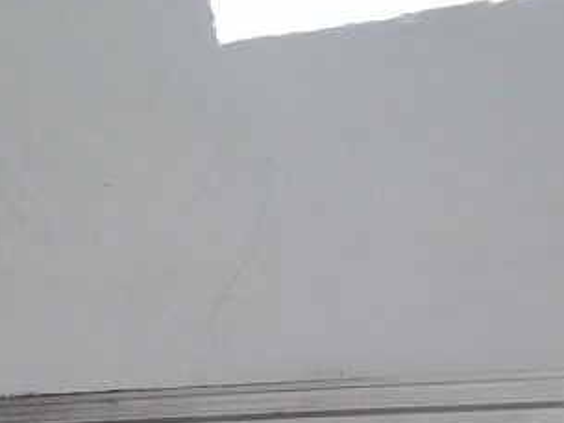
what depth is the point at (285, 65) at approx. 30.0 centimeters
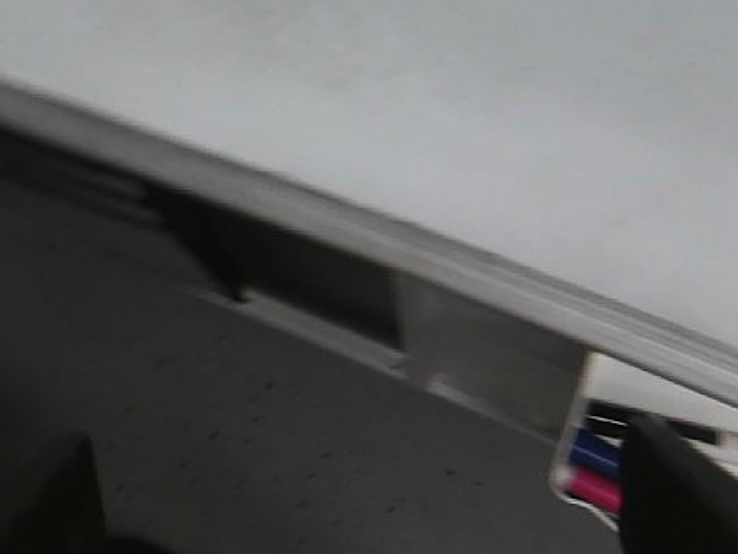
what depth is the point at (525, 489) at approx. 108.2 centimeters
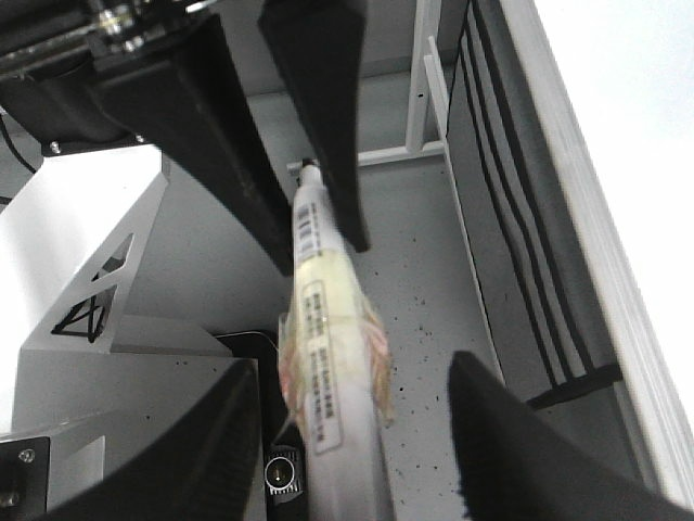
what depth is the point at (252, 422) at approx. 9.8 centimeters
